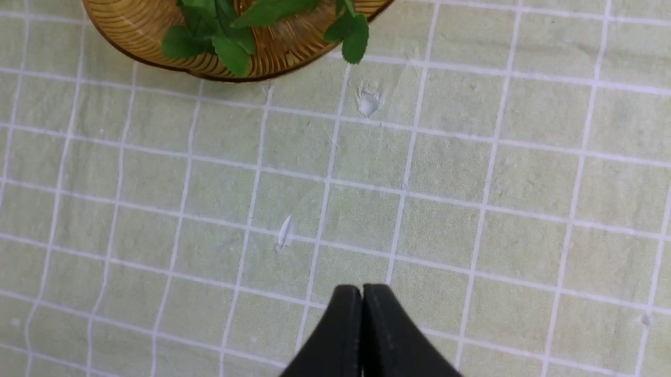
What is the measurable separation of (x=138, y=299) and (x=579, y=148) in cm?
29.8

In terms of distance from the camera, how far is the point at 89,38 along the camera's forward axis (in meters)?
0.334

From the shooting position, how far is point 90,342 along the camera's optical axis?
0.333 m

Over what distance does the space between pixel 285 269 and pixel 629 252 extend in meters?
0.204

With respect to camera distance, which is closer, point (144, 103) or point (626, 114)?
point (626, 114)

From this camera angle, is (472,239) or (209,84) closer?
(472,239)

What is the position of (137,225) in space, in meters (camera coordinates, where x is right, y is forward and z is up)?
(-0.143, 0.328, -0.020)

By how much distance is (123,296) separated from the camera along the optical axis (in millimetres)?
329

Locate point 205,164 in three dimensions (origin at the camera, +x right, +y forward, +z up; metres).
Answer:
(-0.094, 0.319, 0.022)

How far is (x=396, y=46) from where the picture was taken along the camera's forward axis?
0.978 feet

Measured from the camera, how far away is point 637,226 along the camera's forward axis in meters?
0.270

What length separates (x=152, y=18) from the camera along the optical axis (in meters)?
0.317

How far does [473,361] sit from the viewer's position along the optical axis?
0.937ft

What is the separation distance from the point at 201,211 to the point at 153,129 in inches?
2.56

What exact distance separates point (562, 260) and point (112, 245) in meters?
0.293

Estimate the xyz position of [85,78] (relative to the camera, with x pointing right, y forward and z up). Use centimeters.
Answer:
(-18.3, 33.6, 8.3)

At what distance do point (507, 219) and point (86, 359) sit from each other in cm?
29.9

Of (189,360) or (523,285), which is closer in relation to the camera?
(523,285)

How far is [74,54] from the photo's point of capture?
337mm

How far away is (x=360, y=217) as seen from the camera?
301 millimetres

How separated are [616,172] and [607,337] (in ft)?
0.310
